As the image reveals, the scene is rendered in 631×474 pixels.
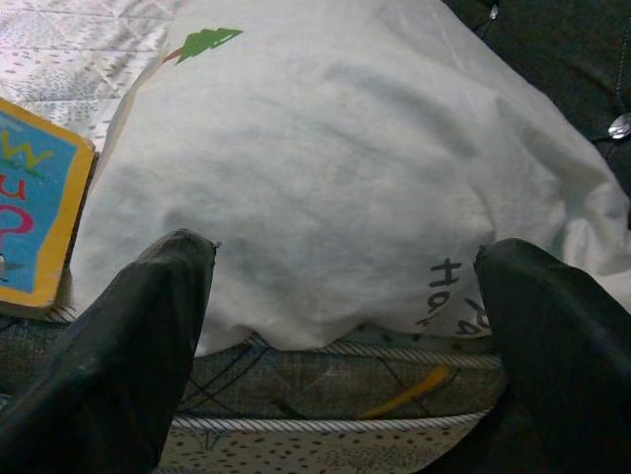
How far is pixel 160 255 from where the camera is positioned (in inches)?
3.13

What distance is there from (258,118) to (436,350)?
190 mm

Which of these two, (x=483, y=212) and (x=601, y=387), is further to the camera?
(x=483, y=212)

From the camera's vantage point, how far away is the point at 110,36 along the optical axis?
516mm

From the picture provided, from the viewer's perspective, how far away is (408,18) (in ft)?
0.94

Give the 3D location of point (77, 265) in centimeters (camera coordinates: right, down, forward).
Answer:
(-13.7, 1.8, 22.5)

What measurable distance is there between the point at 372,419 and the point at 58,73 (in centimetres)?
45.4

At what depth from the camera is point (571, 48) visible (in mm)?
337

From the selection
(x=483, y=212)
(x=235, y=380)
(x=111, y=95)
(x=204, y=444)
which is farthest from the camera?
(x=111, y=95)

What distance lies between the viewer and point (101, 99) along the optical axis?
41.1 cm

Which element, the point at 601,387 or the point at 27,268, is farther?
the point at 27,268

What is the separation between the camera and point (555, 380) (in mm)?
72

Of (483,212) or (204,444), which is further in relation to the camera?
(204,444)

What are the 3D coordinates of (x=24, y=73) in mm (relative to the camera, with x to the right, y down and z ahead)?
(-294, -159, 396)

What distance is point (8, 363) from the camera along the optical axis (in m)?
0.24

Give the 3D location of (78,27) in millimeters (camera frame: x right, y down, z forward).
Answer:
(-305, -261, 502)

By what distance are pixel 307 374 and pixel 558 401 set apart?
212mm

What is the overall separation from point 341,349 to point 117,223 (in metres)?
0.16

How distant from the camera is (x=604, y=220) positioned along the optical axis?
0.763ft

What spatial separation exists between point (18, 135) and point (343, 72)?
0.25 metres

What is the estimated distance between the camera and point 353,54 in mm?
236

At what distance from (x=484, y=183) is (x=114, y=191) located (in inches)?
8.08

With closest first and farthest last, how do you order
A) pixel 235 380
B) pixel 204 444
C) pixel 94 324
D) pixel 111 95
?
pixel 94 324 → pixel 235 380 → pixel 204 444 → pixel 111 95
